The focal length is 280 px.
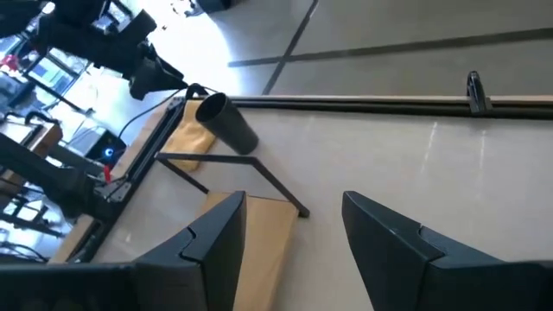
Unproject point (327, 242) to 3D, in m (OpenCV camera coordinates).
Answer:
(0.081, 0.133, 0.431)

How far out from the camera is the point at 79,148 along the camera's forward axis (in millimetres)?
2040

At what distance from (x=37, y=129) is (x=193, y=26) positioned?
2849 mm

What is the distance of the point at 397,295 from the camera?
71mm

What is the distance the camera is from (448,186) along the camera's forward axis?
393 mm

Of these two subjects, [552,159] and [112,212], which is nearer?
[552,159]

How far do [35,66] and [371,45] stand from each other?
14.301ft

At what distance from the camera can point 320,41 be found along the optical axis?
2.278 meters

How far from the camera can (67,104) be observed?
402.8cm

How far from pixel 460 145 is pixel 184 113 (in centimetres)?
65.3

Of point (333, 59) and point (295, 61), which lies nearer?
point (333, 59)

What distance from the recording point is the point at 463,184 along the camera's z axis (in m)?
0.384

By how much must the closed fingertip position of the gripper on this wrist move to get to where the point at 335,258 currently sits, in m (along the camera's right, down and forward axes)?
(0.078, 0.133, 0.303)

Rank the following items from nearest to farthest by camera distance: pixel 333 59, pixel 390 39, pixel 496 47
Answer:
pixel 496 47 → pixel 390 39 → pixel 333 59

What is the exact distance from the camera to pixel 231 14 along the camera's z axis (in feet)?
11.312

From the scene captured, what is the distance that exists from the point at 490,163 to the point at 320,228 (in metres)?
0.254

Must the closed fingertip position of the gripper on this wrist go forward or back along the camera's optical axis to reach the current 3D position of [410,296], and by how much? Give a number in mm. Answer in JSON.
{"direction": "back", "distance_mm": 43}

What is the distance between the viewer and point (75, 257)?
68.6 centimetres

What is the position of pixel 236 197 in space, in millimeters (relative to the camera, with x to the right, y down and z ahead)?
(-13, 15, 98)

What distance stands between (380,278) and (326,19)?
2.669m

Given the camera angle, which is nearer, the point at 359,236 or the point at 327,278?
the point at 359,236

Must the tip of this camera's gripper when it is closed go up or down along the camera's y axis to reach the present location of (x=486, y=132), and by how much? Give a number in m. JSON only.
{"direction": "up", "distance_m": 0.051}

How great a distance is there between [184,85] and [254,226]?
0.927 feet

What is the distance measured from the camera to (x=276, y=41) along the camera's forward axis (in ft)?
8.549

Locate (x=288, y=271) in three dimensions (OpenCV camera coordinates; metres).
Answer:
(0.020, 0.180, 0.434)

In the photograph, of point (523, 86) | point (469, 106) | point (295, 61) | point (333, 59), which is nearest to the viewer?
point (469, 106)

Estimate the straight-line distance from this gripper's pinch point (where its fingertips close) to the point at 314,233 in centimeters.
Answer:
35.8
